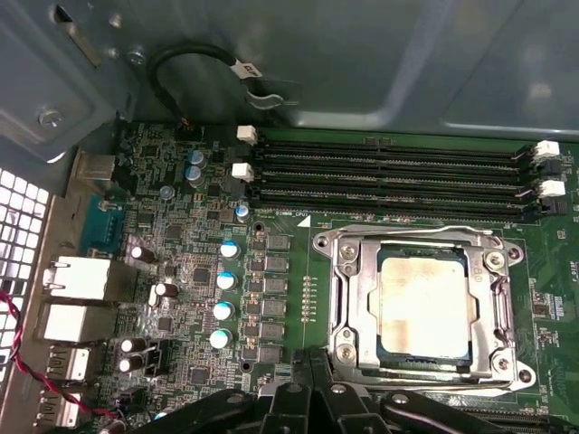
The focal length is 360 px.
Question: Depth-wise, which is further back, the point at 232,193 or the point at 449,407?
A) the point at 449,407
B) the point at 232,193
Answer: B) the point at 232,193

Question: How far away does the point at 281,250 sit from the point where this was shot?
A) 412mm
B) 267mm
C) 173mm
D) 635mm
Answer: C) 173mm

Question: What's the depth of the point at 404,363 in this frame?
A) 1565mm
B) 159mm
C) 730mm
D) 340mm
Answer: B) 159mm

